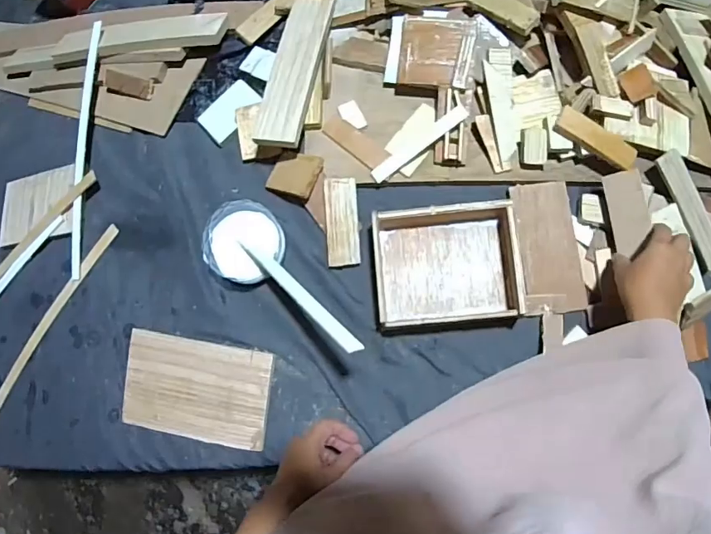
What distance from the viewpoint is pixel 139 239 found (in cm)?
62.9

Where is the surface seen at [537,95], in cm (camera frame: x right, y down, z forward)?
(20.9, -20.7, 55.3)

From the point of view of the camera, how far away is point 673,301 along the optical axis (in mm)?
420

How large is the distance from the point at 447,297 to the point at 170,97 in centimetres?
45.9

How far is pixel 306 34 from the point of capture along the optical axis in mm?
577

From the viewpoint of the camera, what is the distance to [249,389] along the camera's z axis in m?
0.565

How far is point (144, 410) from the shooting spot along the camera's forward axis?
1.885 feet

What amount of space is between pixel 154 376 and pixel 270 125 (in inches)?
12.78

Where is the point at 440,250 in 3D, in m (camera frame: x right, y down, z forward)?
(0.095, -0.019, 0.567)

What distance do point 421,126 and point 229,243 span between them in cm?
26.0

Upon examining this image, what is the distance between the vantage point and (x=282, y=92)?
1.854 feet

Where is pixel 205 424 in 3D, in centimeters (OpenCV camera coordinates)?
(-18.1, 18.2, 56.5)

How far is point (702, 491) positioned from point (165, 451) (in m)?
0.577

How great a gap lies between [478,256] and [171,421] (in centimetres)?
41.2

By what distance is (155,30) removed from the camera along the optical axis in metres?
0.636

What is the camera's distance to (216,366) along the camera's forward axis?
0.572 meters

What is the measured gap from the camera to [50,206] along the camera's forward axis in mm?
632
